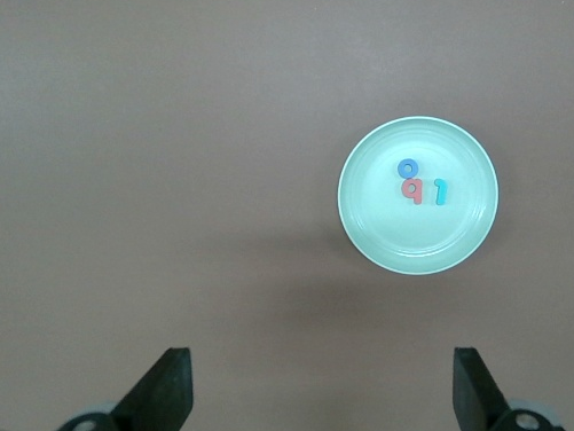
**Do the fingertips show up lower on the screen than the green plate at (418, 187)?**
Yes.

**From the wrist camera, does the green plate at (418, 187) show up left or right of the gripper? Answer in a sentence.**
The lateral correction needed for the green plate at (418, 187) is to the right.

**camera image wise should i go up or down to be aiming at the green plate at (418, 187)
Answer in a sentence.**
For the jaws to point directly at the green plate at (418, 187), the camera frame direction is up.

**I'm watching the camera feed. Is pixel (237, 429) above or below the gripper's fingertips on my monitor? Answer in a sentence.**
Pixel (237, 429) appears below the gripper's fingertips in the picture.

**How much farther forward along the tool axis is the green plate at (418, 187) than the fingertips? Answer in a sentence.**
The approach depth from the fingertips to the green plate at (418, 187) is about 402mm.

